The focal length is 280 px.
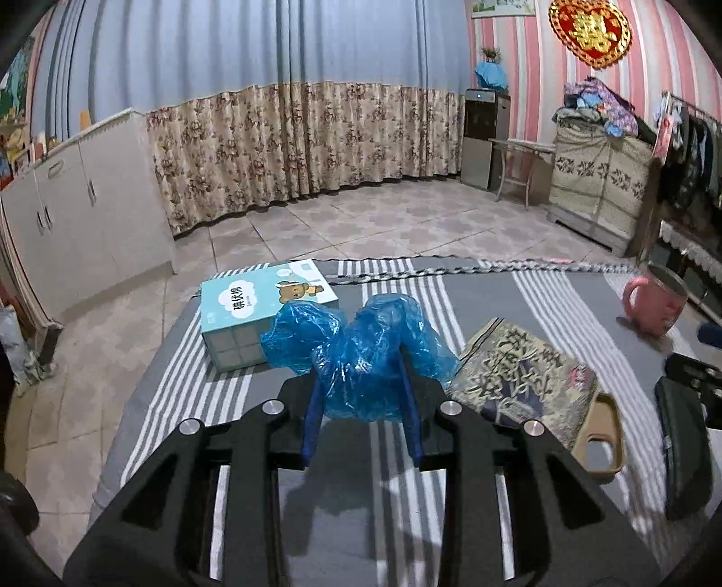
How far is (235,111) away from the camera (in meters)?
1.506

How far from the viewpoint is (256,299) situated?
20.5 cm

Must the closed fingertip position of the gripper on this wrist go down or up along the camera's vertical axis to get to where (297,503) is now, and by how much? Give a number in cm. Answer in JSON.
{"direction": "down", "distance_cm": 8.8}

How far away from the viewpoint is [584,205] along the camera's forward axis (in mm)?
1487

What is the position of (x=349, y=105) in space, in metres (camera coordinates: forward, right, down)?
(1.920, -0.091, -1.479)

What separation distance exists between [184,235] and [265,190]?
0.697 m

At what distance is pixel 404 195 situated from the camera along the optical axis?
2.207 m

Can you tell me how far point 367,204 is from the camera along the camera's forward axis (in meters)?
2.001

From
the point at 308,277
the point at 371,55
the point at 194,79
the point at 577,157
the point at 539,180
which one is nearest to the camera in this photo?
the point at 308,277

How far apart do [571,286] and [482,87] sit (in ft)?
9.100

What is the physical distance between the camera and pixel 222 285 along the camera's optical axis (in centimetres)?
21.7

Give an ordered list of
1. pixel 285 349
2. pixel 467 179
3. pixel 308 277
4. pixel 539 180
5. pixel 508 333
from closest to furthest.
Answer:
pixel 285 349 → pixel 508 333 → pixel 308 277 → pixel 539 180 → pixel 467 179

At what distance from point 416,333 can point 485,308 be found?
178 mm

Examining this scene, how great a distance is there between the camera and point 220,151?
161.2 cm

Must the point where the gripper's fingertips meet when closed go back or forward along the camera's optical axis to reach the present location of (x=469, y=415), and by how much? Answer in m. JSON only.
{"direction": "back", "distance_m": 0.062}

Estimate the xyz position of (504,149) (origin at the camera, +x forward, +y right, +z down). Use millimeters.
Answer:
(2099, 1317, -1270)

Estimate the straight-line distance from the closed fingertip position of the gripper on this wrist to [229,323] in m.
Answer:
0.106

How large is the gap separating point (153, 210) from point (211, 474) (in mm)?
1579

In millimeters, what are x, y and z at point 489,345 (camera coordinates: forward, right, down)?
(192, 97, 44)

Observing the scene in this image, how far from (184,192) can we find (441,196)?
200.4 cm

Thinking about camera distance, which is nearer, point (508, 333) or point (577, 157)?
point (508, 333)

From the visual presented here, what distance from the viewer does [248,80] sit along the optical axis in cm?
141.8

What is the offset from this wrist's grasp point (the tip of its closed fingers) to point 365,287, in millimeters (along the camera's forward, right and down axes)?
(167, 5, -35)

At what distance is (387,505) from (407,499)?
0.039ft

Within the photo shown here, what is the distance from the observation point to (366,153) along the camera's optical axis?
224.0cm

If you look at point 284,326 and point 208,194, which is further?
point 208,194

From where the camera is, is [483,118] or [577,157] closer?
[577,157]
